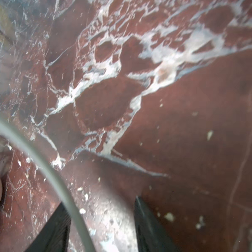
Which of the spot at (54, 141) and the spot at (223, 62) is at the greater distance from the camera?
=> the spot at (54, 141)
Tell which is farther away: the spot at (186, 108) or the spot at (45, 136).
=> the spot at (45, 136)
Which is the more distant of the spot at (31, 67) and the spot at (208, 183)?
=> the spot at (31, 67)
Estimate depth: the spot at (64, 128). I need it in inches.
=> approximately 6.0 in
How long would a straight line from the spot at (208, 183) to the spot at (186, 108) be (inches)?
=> approximately 1.6 in
